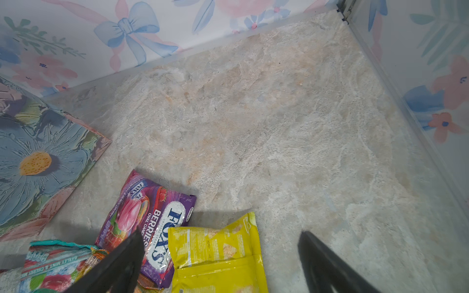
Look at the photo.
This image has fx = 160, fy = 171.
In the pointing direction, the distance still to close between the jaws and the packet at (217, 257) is 8 centimeters.
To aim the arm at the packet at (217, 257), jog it 0 centimeters left and 14 centimeters down.
